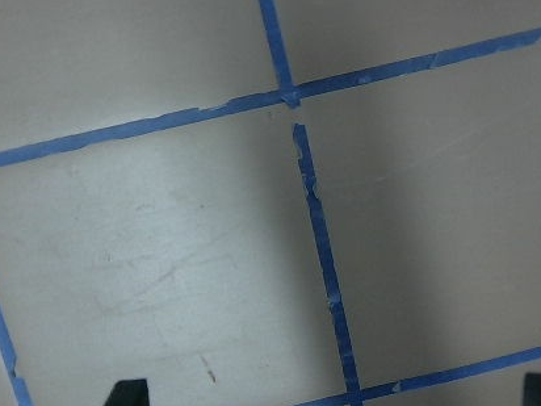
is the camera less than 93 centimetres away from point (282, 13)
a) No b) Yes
b)
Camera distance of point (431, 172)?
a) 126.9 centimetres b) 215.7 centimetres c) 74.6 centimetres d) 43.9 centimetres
d)
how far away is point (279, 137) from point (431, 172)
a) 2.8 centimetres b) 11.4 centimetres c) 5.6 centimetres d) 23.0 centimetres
b)
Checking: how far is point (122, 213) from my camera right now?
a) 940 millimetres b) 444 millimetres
b)
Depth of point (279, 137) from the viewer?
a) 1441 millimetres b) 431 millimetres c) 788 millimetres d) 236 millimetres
b)
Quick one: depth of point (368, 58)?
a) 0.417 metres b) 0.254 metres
a)
